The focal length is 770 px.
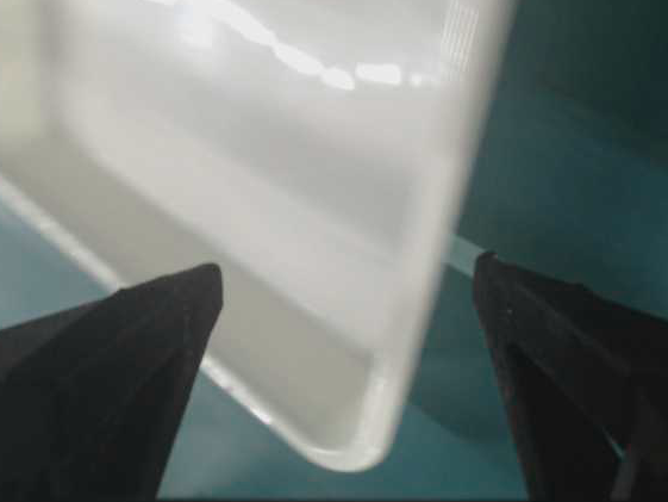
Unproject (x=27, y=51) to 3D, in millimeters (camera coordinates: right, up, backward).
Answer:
(-156, 102, -396)

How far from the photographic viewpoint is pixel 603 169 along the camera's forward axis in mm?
211

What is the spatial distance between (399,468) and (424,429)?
0.088ft

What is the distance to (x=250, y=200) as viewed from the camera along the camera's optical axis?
12.50 inches

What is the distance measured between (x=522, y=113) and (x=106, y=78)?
0.213m

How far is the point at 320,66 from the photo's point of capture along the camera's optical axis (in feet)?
0.876

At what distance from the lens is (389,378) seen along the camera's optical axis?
0.893 ft

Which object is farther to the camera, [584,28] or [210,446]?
[210,446]

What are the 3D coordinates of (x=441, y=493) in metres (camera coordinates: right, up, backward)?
(0.041, -0.093, -0.298)

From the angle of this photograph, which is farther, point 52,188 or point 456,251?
point 52,188

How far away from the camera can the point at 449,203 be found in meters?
0.250

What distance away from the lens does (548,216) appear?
227mm

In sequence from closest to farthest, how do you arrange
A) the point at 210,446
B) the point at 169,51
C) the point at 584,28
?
1. the point at 584,28
2. the point at 169,51
3. the point at 210,446

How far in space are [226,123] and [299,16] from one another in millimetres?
62

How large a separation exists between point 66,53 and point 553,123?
0.836 feet

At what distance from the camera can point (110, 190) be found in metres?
0.379

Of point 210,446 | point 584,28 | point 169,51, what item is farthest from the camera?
point 210,446

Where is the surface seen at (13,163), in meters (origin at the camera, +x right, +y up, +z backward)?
(-0.167, 0.045, -0.403)

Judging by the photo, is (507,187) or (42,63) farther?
(42,63)

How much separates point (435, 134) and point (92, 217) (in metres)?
0.193

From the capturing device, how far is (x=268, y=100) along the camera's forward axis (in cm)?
29.0

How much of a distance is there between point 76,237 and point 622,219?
0.246 m

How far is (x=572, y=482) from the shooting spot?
0.403 ft
